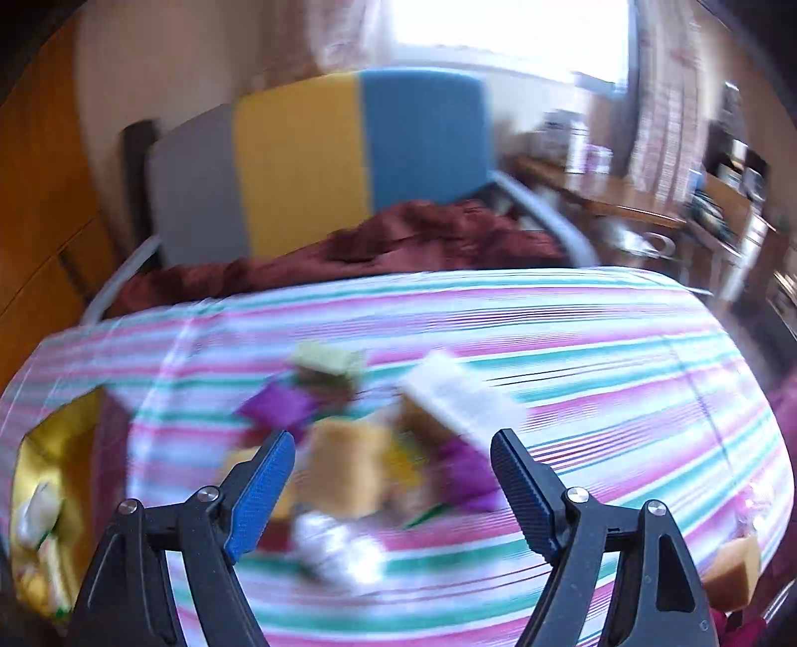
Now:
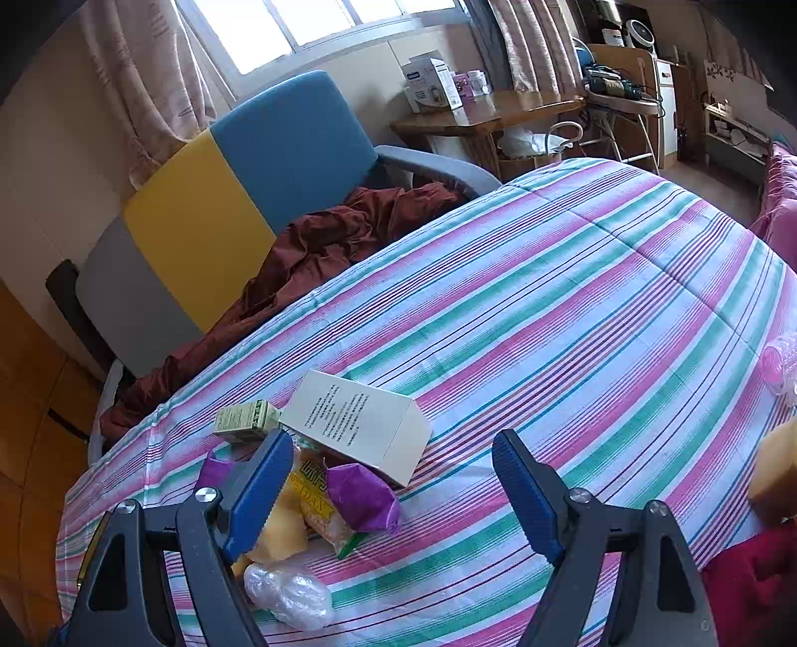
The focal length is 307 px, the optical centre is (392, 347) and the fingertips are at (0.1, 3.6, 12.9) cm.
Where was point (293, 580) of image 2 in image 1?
[354, 541]
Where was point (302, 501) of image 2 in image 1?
[388, 464]
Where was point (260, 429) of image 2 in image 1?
[348, 379]
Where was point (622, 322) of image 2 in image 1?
[661, 422]
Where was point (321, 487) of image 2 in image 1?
[413, 457]
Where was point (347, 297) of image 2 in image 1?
[453, 297]
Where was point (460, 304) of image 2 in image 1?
[553, 352]
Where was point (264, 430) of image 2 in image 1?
[350, 383]
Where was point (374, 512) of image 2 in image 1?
[479, 494]
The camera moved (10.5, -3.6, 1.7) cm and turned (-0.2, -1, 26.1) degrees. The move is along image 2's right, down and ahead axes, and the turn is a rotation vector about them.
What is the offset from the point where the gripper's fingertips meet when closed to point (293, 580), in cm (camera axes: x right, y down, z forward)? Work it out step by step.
In image 1: (354, 541)
Lens distortion: too large to triangulate
Depth by eye ≈ 15.4 cm
Right of the camera ≈ -6.6 cm
Down from the camera ≈ 15.7 cm
Offset = (right, down, depth) - fingertips = (-6.6, 15.7, 15.4) - (0.1, 3.6, 12.9) = (-6.7, 12.1, 2.5) cm
Is that point where the fingertips would close? no
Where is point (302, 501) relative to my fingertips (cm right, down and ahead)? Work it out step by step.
In image 1: (388, 464)
Lens distortion: too large to triangulate
Depth by eye ≈ 20.2 cm
Right of the camera ≈ -6.7 cm
Down from the camera ≈ 11.5 cm
Offset = (right, down, depth) - fingertips = (-6.7, 11.5, 20.2) - (0.1, 3.6, 12.9) = (-6.8, 7.9, 7.3) cm
Is that point where the fingertips would close? no
